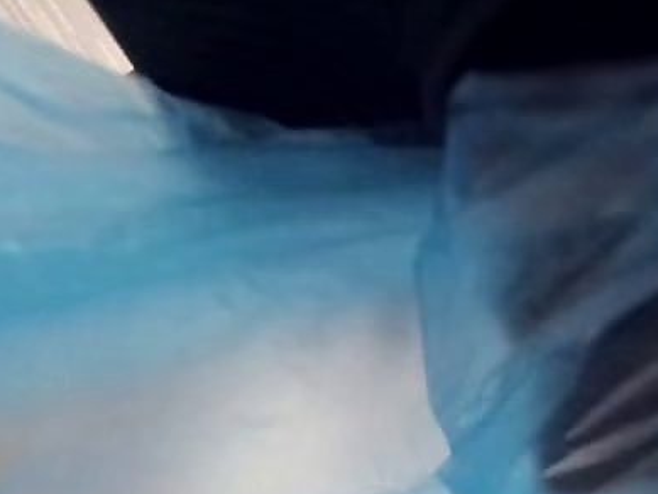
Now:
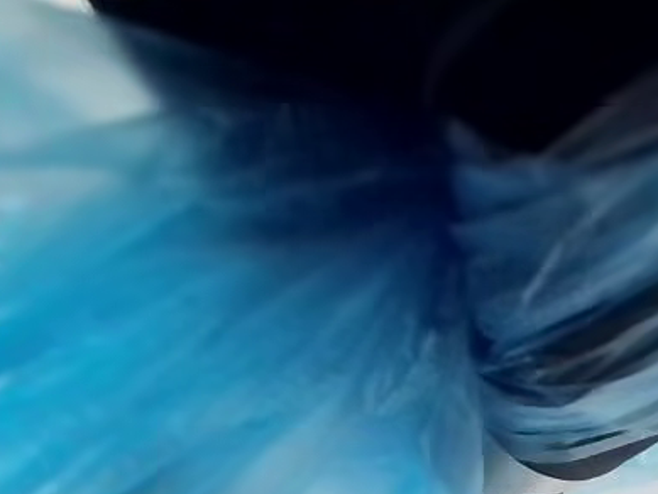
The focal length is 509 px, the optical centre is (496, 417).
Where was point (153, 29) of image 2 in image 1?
on the gripper
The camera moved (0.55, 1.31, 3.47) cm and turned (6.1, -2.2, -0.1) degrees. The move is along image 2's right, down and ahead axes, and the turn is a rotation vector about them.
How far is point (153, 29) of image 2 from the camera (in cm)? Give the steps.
In image 1: it moves with the camera, so can't triangulate
Estimated depth ≈ 8.4 cm
